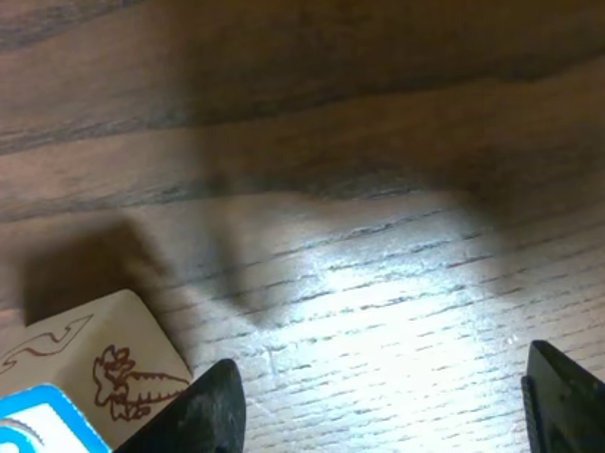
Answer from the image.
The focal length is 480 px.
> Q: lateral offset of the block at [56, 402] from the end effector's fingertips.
Left 53 millimetres
